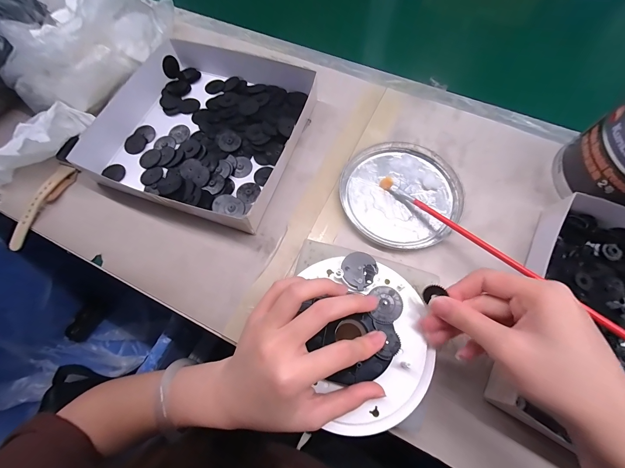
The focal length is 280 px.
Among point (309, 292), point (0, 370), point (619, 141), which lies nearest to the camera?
point (309, 292)

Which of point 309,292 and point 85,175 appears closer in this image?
point 309,292

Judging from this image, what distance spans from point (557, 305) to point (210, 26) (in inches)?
21.00

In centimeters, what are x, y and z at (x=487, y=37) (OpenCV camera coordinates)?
(40.4, -45.5, 63.6)

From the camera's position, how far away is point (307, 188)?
30.5cm

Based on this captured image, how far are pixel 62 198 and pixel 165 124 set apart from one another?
0.470ft

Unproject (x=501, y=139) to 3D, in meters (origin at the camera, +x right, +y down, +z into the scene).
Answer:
(0.224, -0.113, 0.328)

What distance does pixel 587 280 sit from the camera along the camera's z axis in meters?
0.26

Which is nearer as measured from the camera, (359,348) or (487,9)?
(359,348)

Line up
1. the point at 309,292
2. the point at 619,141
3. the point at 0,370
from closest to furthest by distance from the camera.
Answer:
the point at 309,292 < the point at 619,141 < the point at 0,370

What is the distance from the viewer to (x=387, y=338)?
19.6 cm

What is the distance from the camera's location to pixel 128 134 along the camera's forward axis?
0.34 m

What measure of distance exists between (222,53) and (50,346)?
76.7cm

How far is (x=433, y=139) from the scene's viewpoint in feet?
1.08

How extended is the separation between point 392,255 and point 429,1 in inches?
28.16

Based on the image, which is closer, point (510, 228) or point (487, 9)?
point (510, 228)

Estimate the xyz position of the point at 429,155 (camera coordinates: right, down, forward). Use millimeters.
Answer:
(134, -91, 317)

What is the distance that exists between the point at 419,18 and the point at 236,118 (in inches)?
25.10

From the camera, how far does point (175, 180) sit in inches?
12.26

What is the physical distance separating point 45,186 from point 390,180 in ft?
1.25

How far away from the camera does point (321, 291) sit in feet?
0.59

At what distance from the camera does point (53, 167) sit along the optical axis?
323mm

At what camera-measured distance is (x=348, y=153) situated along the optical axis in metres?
0.33
